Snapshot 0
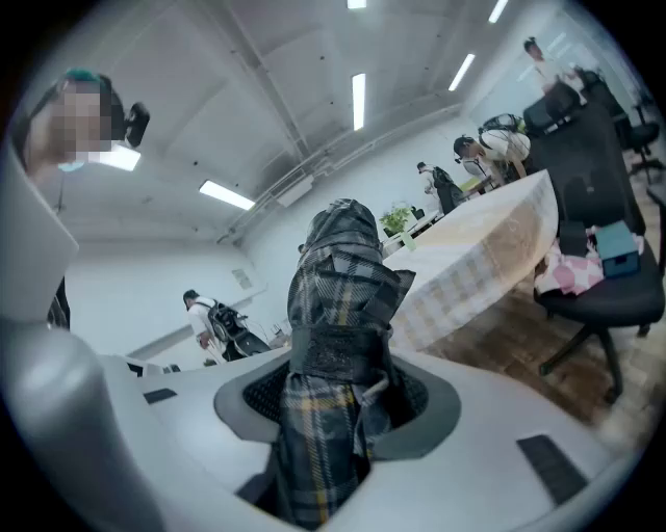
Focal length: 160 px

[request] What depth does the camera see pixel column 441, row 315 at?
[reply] 1.5 feet
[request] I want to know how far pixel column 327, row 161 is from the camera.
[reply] 9.9 feet
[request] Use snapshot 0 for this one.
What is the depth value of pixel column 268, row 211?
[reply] 12.3 feet
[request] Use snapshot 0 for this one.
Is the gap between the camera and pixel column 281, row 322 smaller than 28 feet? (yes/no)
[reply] Yes
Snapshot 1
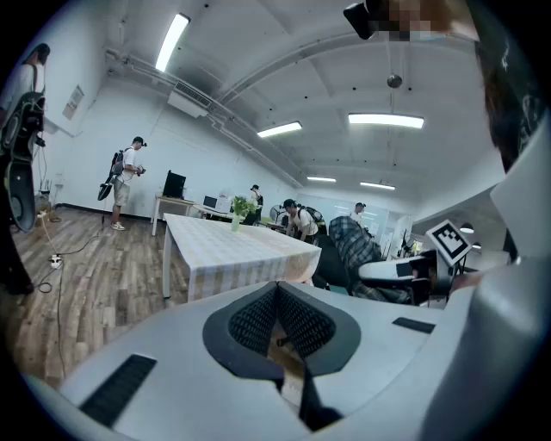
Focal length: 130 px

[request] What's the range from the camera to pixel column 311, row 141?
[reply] 12.1 feet
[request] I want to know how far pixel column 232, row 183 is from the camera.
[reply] 12.4 feet
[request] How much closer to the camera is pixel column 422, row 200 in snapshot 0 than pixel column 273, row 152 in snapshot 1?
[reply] 3.3 feet
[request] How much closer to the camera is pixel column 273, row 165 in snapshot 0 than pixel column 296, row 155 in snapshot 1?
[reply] 6.9 feet
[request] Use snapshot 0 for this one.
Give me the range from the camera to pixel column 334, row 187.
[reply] 11.7 feet
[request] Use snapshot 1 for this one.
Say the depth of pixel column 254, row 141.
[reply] 11.9 feet
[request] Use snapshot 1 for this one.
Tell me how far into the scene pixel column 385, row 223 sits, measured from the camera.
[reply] 13.4 feet
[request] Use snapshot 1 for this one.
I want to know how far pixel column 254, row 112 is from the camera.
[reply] 9.4 feet
